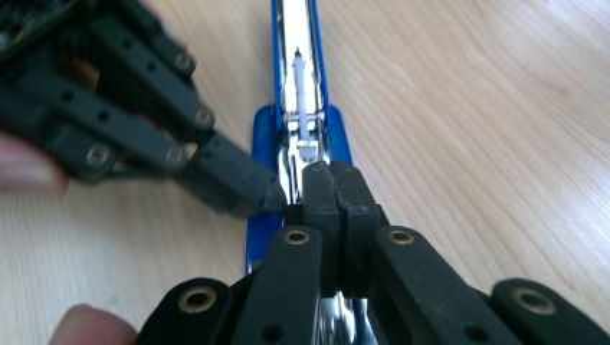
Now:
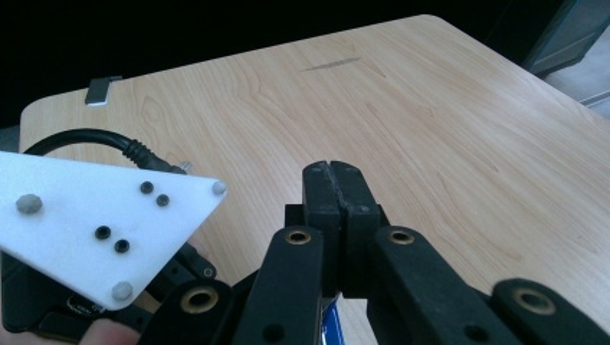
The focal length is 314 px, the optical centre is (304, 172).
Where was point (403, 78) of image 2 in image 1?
out of view
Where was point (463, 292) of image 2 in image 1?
on the gripper
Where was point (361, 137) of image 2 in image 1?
out of view
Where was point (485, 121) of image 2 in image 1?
out of view
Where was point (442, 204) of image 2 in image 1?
[476, 34]
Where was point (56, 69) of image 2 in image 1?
out of view
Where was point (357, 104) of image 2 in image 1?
out of view
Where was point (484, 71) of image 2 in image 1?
out of view
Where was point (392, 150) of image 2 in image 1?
out of view
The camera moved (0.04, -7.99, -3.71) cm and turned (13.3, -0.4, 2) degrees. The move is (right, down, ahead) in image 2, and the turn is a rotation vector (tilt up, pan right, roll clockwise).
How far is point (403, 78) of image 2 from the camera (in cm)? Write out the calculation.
In image 1: out of view, so can't triangulate
Depth ~ 40.4 cm
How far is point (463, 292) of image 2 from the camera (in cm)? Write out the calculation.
In image 1: it moves with the camera, so can't triangulate
Depth ~ 5.4 cm
